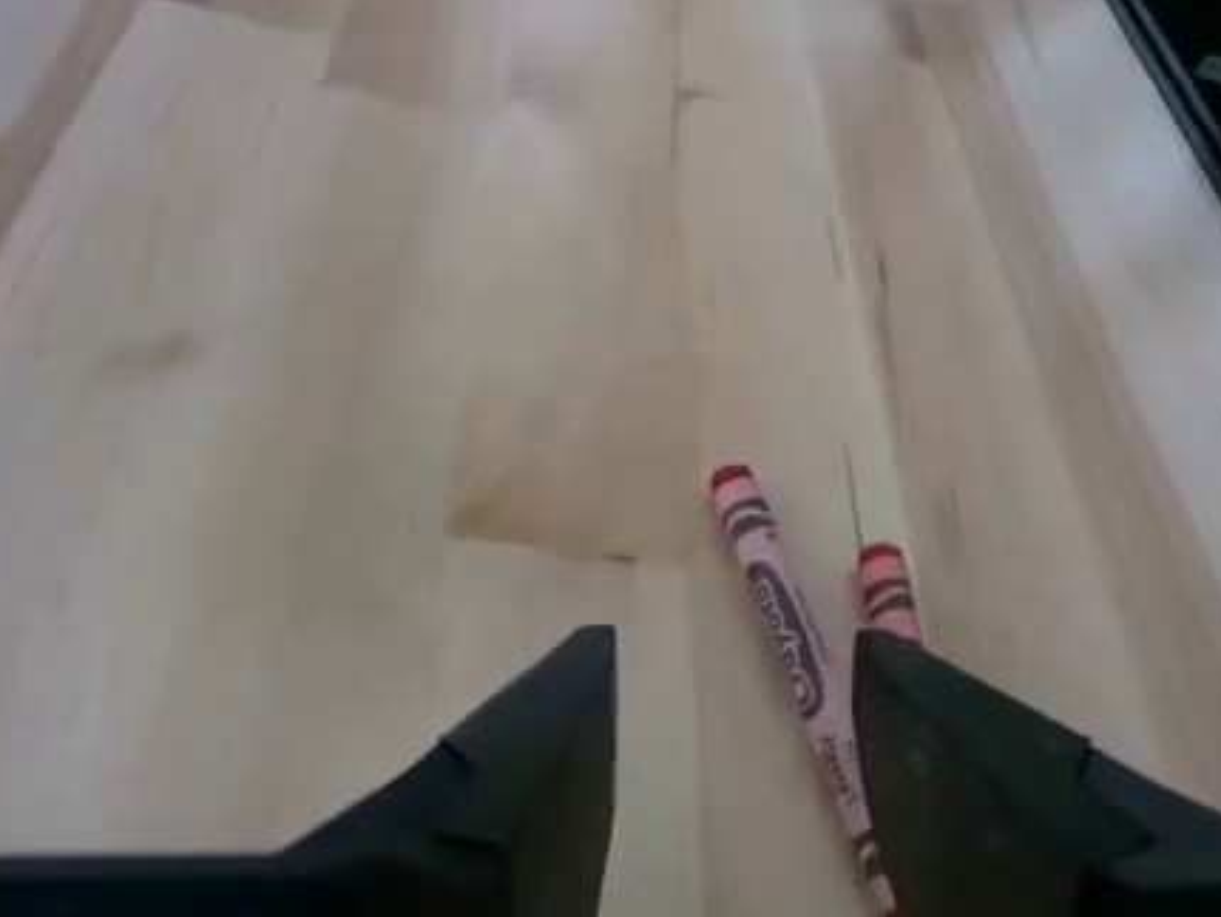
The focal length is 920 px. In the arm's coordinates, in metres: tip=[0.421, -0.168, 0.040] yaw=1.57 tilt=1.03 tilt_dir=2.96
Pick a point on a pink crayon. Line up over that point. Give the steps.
Pink crayon: at (745, 515)
Spot straight below the gripper: (648, 789)
Offset right in the image ≈ 0.015 m
Offset up in the image ≈ 0.049 m
Image right, in the arm's axes = (cos(yaw), sin(yaw)) = (cos(1.57), sin(1.57)) = (0.001, 1.000)
Image up, in the arm's axes = (-sin(yaw), cos(yaw)) = (-1.000, 0.001)
Move = offset right × image right + offset up × image up = 0.015 × (0.001, 1.000) + 0.049 × (-1.000, 0.001) = (-0.049, 0.015) m
New position = tip + move = (0.421, -0.168) + (-0.049, 0.015) = (0.372, -0.153) m
Length of the move = √((-0.049)² + 0.015²) = 0.051 m
Lined up already (within 0.02 m)? 0.051 ≥ 0.02, so no
